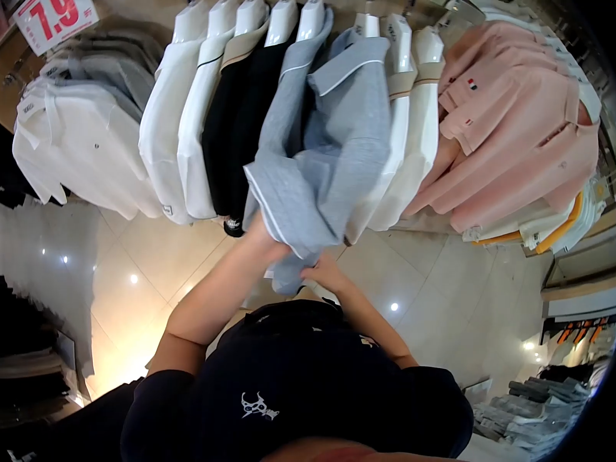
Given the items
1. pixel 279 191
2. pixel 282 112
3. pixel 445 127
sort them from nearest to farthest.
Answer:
1. pixel 279 191
2. pixel 282 112
3. pixel 445 127

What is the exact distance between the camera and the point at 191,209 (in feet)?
1.47

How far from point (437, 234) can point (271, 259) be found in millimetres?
1538

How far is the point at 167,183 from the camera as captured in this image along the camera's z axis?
0.36 meters

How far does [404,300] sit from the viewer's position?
4.735 feet

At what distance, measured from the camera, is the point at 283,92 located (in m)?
0.27

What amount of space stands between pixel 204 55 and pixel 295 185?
0.25 m

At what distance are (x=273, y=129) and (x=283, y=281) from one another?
32.4 centimetres

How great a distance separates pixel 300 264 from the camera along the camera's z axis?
0.45 m

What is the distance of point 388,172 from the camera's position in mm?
350

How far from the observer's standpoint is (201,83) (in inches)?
10.26

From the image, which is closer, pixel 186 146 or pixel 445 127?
pixel 186 146

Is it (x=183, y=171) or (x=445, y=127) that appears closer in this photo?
(x=183, y=171)

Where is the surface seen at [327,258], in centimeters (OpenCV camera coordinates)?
(3.6, 4.9, 42.8)

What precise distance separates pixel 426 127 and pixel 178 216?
516 mm

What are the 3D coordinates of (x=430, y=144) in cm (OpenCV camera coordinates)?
(19.2, -12.7, 31.1)

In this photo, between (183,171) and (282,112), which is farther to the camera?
(183,171)

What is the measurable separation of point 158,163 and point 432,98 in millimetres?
455

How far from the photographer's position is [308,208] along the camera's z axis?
25.3 cm

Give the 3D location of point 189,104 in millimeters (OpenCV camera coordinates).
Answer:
(-162, -179, 268)

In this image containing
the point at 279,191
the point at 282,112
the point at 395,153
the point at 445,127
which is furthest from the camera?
the point at 445,127

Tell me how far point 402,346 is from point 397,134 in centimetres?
36.8

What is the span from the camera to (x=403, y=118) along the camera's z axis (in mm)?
303
